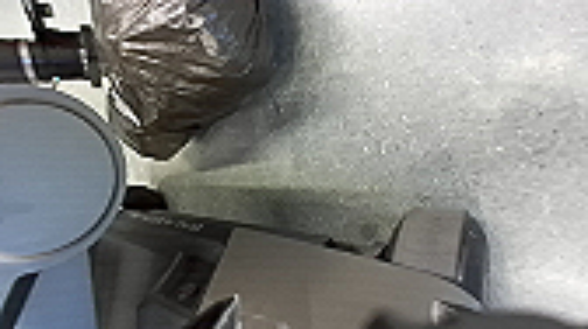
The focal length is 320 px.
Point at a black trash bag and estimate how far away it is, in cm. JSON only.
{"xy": [187, 47], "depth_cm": 33.8}
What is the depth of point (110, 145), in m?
0.27
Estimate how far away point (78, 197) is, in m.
0.25
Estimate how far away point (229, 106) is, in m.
0.40
